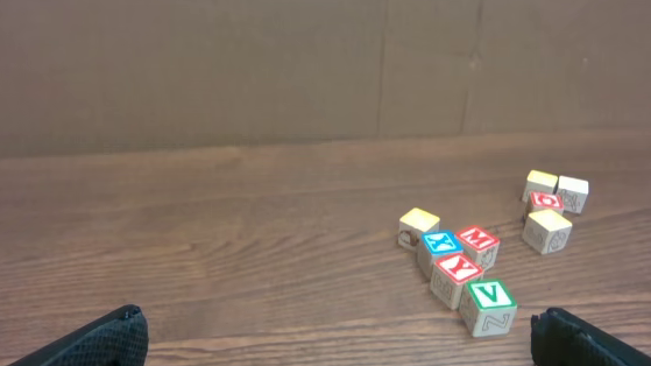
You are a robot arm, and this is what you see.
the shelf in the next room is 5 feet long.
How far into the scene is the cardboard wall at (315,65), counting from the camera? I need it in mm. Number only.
570
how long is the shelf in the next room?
the shelf in the next room is 5 feet long.
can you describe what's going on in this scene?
a handful of small blocks, some with letters on them, sit in two loose groups on the right side of a brown wood-look surface. a plain brownish backdrop stands behind them, and two dark gripper tips poke in at the bottom corners.
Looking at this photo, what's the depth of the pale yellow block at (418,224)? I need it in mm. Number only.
362
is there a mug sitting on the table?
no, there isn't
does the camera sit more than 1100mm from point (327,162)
Nope.
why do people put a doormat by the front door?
people use a doormat to wipe dirt and water off their shoes before going inside.
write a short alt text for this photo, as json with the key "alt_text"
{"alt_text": "small letter blocks grouped on the right side of a wooden surface, with dark gripper tips at the bottom corners"}
